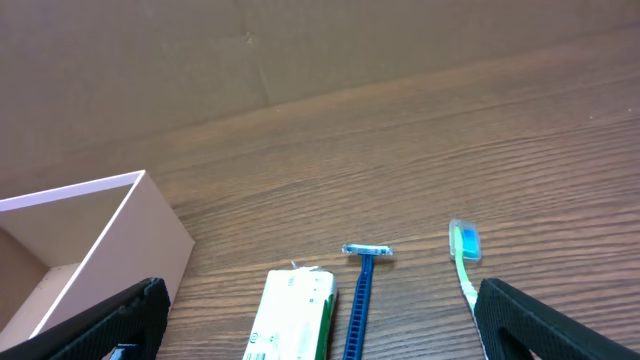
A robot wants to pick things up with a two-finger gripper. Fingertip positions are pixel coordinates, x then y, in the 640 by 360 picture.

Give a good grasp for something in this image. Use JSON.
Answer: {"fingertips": [[428, 252], [503, 257]]}

